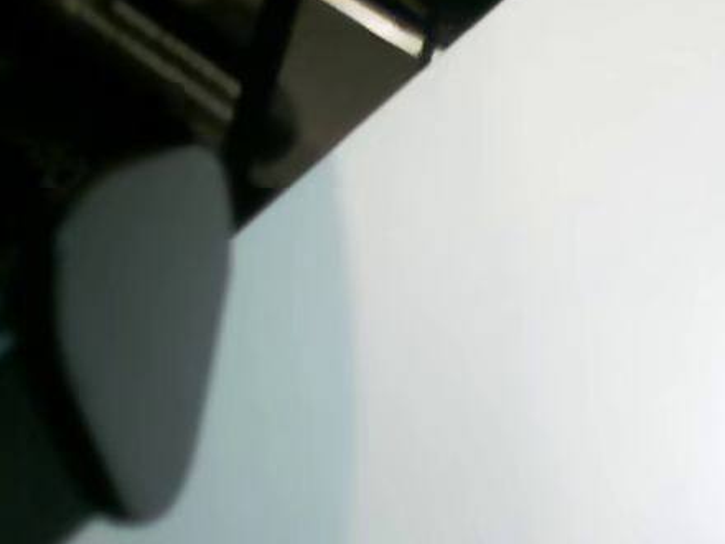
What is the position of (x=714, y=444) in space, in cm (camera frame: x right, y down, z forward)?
(9.7, 4.8, 23.5)

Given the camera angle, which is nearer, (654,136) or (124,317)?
(124,317)

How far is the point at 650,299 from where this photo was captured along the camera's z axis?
0.262m

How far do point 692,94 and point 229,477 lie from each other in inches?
7.81

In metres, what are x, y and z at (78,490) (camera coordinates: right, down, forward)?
(-0.025, 0.020, 0.086)

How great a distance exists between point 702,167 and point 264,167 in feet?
1.956

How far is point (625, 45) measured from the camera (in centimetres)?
31.9

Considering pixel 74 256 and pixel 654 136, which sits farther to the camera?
pixel 654 136

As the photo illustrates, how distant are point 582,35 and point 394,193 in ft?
0.320

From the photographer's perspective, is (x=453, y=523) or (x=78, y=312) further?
(x=453, y=523)

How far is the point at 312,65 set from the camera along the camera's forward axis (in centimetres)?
91.1

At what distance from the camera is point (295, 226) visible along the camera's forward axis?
11.63 inches

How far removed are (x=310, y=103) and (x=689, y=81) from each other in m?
0.612

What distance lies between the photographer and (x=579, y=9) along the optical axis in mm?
331

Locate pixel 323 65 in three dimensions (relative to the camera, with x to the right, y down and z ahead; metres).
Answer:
(-0.034, -0.206, 0.909)

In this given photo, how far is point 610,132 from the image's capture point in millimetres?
298

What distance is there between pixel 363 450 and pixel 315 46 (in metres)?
0.729

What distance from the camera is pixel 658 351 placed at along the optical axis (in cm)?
25.2

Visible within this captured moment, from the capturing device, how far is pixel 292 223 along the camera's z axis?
0.296 meters

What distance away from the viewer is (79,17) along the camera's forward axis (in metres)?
1.003

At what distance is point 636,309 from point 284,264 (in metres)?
0.110
